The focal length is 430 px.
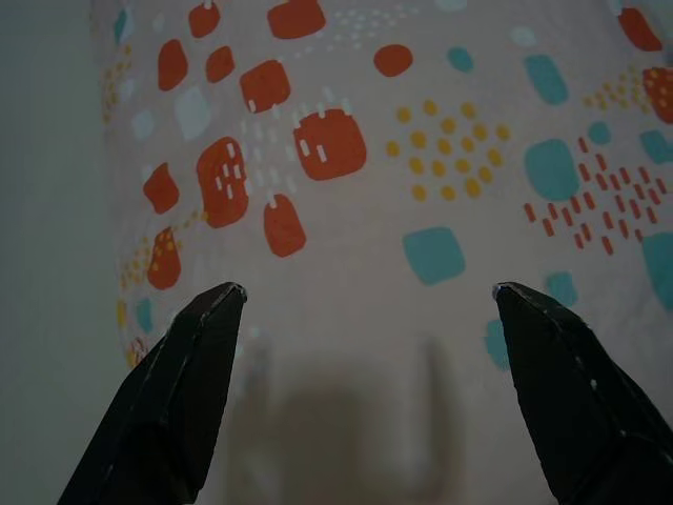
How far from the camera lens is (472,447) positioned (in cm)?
19.6

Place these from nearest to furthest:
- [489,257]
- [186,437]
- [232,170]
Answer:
[186,437] < [489,257] < [232,170]

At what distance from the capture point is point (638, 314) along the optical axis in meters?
0.210

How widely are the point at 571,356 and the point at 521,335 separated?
0.88 inches

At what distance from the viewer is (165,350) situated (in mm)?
77

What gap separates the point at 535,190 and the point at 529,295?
0.427 feet

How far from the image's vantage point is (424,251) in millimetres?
200

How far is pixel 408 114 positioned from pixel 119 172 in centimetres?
19.2

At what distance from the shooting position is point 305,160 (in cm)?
21.1

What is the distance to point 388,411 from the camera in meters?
0.194

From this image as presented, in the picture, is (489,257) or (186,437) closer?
(186,437)

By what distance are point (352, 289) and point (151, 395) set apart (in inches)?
5.38

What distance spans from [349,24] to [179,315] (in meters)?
0.199

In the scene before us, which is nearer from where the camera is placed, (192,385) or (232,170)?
(192,385)

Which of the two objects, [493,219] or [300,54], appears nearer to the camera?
[493,219]

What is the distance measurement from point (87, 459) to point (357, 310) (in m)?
0.145

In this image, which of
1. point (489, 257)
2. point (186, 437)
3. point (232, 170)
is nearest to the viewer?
point (186, 437)

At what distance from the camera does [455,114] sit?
21.3 cm

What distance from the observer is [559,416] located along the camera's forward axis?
7.8 cm

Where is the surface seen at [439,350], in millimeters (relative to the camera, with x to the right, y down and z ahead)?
(45, 46, 195)

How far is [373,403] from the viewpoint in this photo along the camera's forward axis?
0.639 ft

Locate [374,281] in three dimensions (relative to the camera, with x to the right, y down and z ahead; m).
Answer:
(0.016, 0.015, 0.199)

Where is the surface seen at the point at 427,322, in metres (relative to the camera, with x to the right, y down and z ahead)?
(0.040, 0.034, 0.196)
